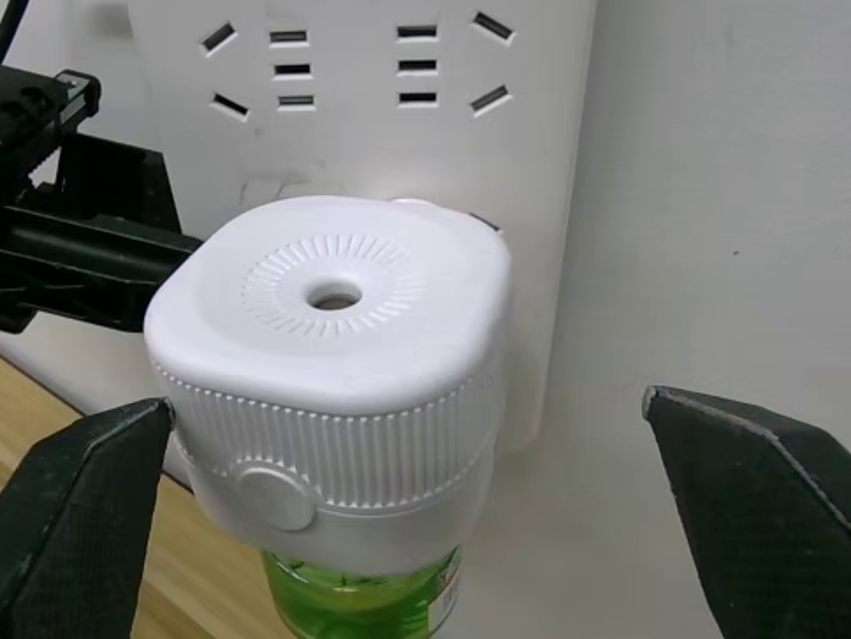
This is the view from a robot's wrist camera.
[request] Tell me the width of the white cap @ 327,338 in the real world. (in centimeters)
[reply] ~5.3 cm
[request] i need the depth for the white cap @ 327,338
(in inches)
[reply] ~3.9 in
